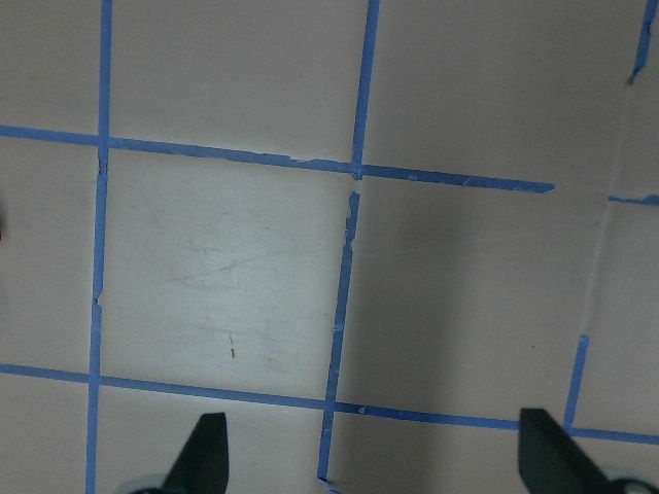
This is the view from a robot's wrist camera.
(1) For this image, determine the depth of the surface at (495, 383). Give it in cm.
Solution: 48 centimetres from the camera.
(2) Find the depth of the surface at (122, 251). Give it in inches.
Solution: The surface at (122, 251) sits about 18 inches away.
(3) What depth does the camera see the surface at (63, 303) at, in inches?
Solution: It's about 19 inches away.
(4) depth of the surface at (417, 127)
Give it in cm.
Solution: I'd say 44 centimetres.
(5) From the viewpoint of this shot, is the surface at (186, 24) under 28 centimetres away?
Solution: no
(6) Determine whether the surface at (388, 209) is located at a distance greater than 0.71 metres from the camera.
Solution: no
